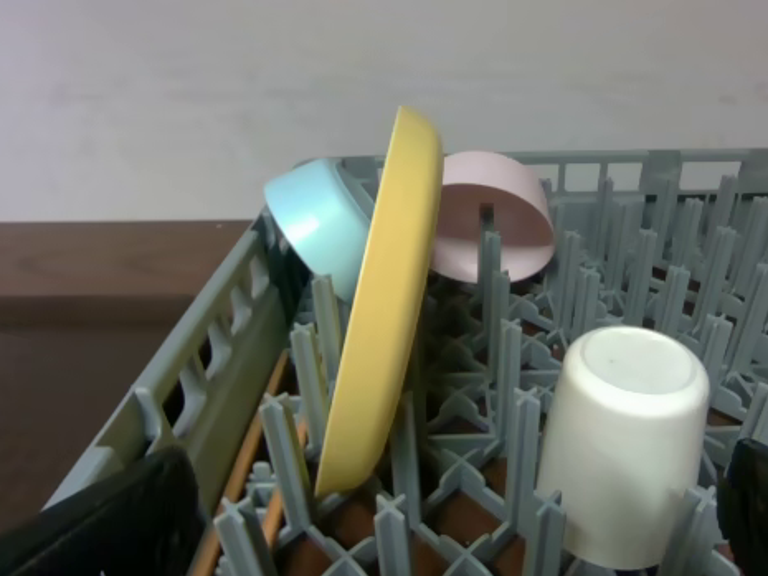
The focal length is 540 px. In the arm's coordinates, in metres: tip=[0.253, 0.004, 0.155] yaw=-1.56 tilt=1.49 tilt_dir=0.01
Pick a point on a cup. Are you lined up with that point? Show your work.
Cup: pixel (620, 438)
Where the gripper would land if it went straight down: below the picture
Gap right in the picture ≈ 0.062 m
Gap up in the picture ≈ 0.085 m
Picture right, in the arm's axes = (cos(yaw), sin(yaw)) = (cos(-1.56), sin(-1.56)) = (0.011, -1.000)
Picture up, in the arm's axes = (-sin(yaw), cos(yaw)) = (1.000, 0.011)
Move = gap right × picture right + gap up × picture up = 0.062 × (0.011, -1.000) + 0.085 × (1.000, 0.011) = (0.086, -0.061) m
Target = tip + move = (0.253, 0.004) + (0.086, -0.061) = (0.339, -0.057) m
Distance to move = √(0.086² + (-0.061)²) = 0.105 m
Lined up (within 0.02 m)? 0.105 ≥ 0.02, so no
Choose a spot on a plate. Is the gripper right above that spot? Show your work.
Plate: pixel (380, 297)
Where the gripper would land if it went straight down: below the picture
Gap right in the picture ≈ -0.024 m
Gap up in the picture ≈ 0.092 m
Picture right, in the arm's axes = (cos(yaw), sin(yaw)) = (cos(-1.56), sin(-1.56)) = (0.011, -1.000)
Picture up, in the arm's axes = (-sin(yaw), cos(yaw)) = (1.000, 0.011)
Move = gap right × picture right + gap up × picture up = -0.024 × (0.011, -1.000) + 0.092 × (1.000, 0.011) = (0.092, 0.025) m
Target = tip + move = (0.253, 0.004) + (0.092, 0.025) = (0.345, 0.029) m
Distance to move = √(0.092² + 0.025²) = 0.095 m
Lined up (within 0.02 m)? 0.095 ≥ 0.02, so no
